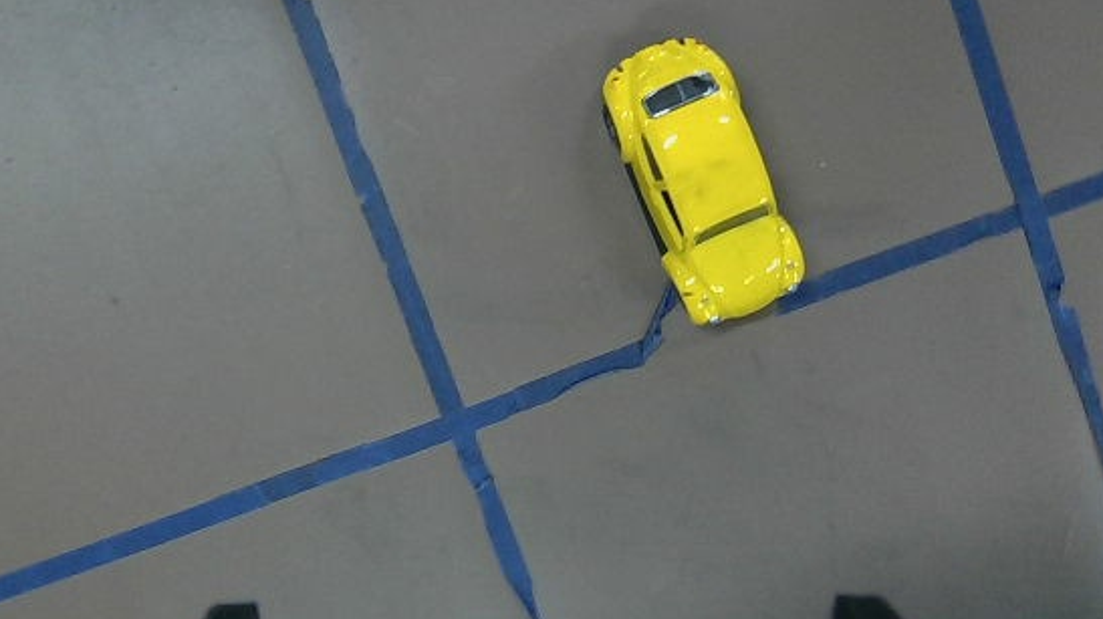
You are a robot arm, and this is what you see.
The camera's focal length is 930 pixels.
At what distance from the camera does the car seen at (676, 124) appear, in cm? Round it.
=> 33 cm
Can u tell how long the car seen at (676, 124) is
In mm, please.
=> 106 mm
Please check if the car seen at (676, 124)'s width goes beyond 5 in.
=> No
